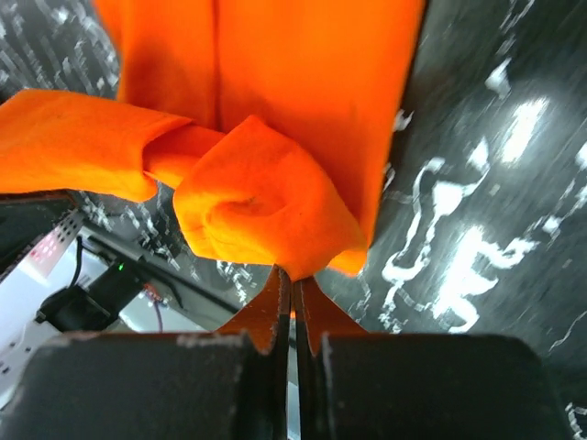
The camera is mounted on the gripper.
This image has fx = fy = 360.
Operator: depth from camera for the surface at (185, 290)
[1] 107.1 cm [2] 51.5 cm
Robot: 2
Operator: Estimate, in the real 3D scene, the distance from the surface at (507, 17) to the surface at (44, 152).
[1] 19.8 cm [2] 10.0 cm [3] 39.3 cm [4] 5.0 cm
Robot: 1
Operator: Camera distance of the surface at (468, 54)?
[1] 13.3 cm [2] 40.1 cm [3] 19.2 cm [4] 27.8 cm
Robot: 1
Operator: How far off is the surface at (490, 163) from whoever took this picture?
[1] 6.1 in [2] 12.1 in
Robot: 1
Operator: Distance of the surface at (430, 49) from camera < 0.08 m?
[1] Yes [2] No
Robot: 2
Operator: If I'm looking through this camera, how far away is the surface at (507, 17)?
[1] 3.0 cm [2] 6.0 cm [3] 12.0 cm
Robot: 3
